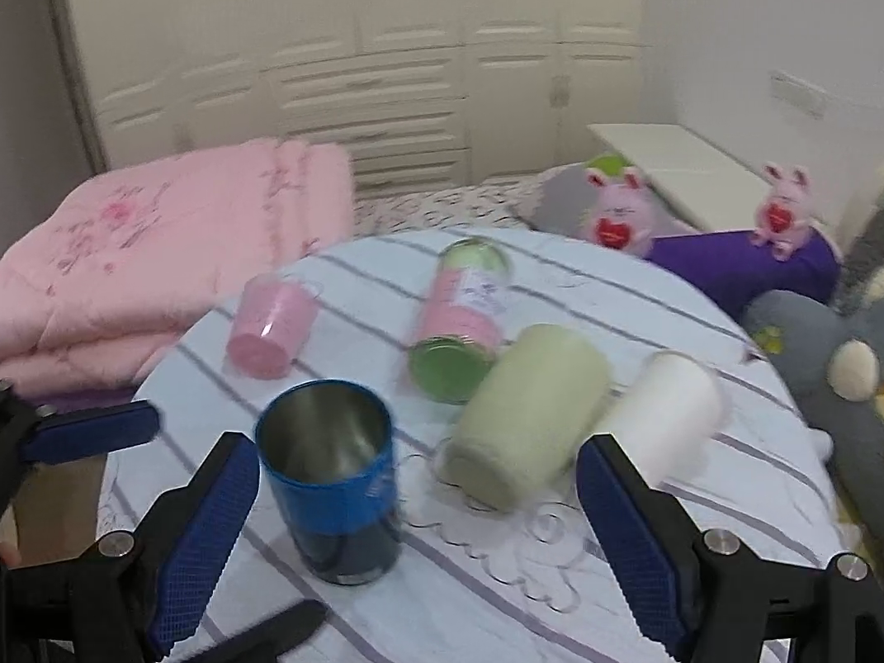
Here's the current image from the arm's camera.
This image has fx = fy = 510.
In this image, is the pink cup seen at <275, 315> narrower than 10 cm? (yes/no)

yes

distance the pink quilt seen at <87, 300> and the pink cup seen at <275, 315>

67.3 cm

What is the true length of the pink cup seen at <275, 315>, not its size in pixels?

8.7 cm

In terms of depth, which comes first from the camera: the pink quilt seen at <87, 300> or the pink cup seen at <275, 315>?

the pink cup

